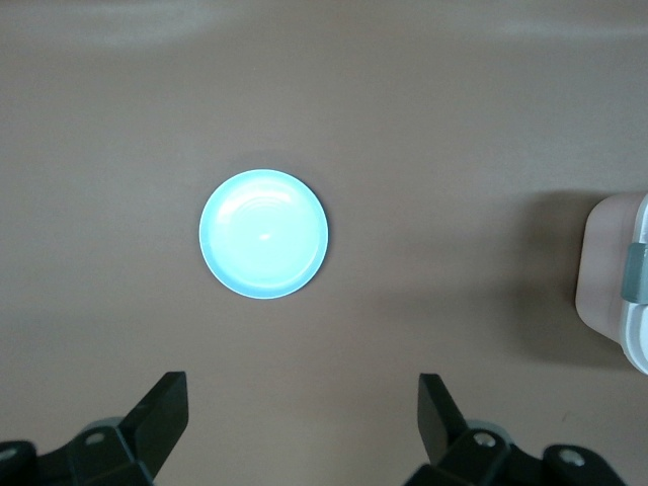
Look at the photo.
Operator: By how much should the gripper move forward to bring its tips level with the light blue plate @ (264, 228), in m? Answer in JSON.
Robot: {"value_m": 0.413}
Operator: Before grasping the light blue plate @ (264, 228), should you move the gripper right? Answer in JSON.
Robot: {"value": false}
